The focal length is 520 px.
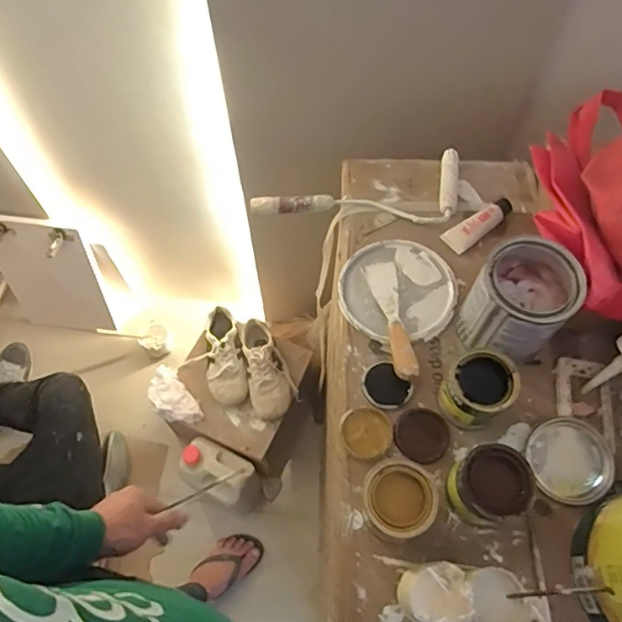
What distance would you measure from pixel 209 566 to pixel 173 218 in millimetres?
920

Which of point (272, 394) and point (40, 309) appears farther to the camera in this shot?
point (40, 309)

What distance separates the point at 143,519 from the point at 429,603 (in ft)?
1.132

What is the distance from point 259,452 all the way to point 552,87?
94.9 cm

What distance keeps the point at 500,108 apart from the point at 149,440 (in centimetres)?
123.9

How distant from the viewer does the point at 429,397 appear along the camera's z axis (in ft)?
2.078

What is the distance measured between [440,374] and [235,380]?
73.0 cm

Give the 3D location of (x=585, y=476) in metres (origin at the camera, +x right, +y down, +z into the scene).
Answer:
(0.305, 0.184, 0.581)

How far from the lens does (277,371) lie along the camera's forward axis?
4.196ft

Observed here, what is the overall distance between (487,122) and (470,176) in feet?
0.485

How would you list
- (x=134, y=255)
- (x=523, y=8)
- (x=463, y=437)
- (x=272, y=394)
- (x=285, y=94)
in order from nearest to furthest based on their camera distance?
(x=463, y=437), (x=523, y=8), (x=285, y=94), (x=272, y=394), (x=134, y=255)

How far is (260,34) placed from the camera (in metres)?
0.851

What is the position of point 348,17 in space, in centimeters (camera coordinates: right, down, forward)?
(6.0, -47.2, 83.8)

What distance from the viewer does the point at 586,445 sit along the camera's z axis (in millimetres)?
591

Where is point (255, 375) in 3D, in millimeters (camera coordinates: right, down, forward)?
(-134, 156, 1270)

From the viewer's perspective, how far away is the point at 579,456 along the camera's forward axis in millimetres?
589

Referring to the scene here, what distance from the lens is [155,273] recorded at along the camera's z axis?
1.557 metres

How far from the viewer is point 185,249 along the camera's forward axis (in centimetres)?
153.7

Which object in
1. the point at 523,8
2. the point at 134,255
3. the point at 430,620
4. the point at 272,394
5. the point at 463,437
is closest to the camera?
the point at 430,620

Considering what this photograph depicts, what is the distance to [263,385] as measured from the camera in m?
1.268

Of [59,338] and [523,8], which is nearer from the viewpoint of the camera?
[523,8]

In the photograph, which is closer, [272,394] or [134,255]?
[272,394]

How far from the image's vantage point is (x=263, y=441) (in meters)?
1.247
